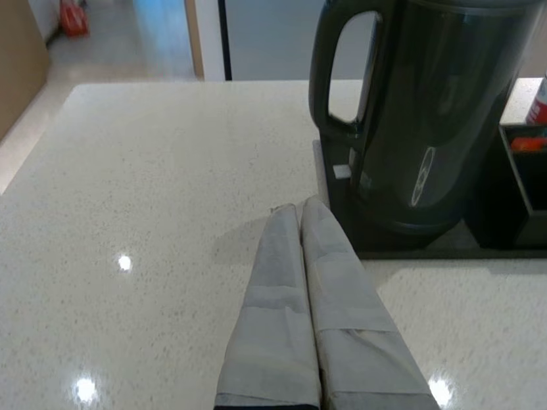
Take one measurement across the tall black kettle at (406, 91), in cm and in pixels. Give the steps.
True span ≈ 18.9 cm
Endpoints: (313, 53), (496, 129)
Span in the image = √((496 − 313)² + (129 − 53)²) = 198 px
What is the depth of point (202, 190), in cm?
55.2
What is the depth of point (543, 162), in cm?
47.3
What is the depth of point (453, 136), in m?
0.397
